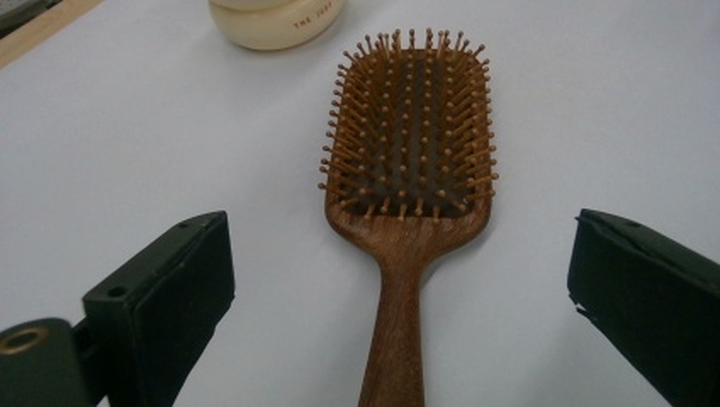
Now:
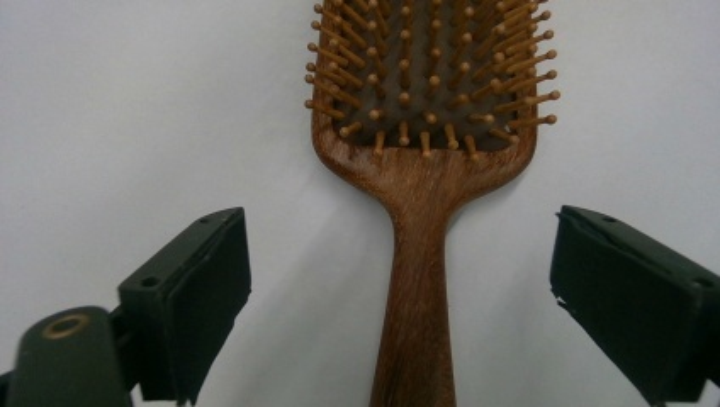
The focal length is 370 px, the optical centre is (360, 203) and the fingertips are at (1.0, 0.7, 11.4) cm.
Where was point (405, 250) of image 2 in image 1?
[387, 290]
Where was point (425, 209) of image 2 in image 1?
[403, 260]
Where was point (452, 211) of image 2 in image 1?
[425, 262]
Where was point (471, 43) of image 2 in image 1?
[431, 142]
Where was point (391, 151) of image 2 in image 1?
[380, 218]
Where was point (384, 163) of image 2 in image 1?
[374, 227]
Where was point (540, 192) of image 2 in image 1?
[501, 251]
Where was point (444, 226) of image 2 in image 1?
[418, 273]
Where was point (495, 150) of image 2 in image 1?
[456, 216]
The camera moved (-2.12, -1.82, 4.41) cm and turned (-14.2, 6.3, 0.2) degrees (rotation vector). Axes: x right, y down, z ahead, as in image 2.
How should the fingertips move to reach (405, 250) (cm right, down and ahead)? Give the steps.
Same point in image 1: (387, 290)
Lens distortion: small
Corrected for the turn = (387, 290) rotated by (14.2, -6.3, -0.2) degrees = (346, 197)
Parallax in x = 346 - 405 = -59 px
Pixels from centre = 346 - 360 = -14 px
Depth = (focal length * move right - pixels from centre * move ahead) / parallax = (370 * (-2.12) - (-14) * 4.41) / (-59) = (-784.4 - (-61.74)) / (-59) = -722.66 / (-59) = 12.2 cm
Right of the camera = (x - centre x) * depth / focal length = (405 - 360) * 12.2 / 370 = 1.5 cm
Down from the camera = (y - centre y) * depth / focal length = (250 - 203) * 12.2 / 370 = 1.5 cm
From the fingertips = (right, down, depth) - fingertips = (1.5, 1.5, 12.2) - (1.0, 0.7, 11.4) = (0.5, 0.8, 0.8) cm
Between the fingers? maybe
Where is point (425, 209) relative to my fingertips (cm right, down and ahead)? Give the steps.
Same point in image 1: (403, 260)
Lens distortion: small
Corrected for the turn = (403, 260) rotated by (14.2, -6.3, -0.2) degrees = (362, 168)
Parallax in x = 362 - 425 = -63 px
Pixels from centre = 362 - 360 = 2 px
Depth = (focal length * move right - pixels from centre * move ahead) / parallax = (370 * (-2.12) - 2 * 4.41) / (-63) = (-784.4 - 8.82) / (-63) = -793.22 / (-63) = 12.6 cm
Right of the camera = (x - centre x) * depth / focal length = (425 - 360) * 12.6 / 370 = 2.2 cm
Down from the camera = (y - centre y) * depth / focal length = (209 - 203) * 12.6 / 370 = 0.2 cm
From the fingertips = (right, down, depth) - fingertips = (2.2, 0.2, 12.6) - (1.0, 0.7, 11.4) = (1.2, -0.5, 1.2) cm
Between the fingers? maybe
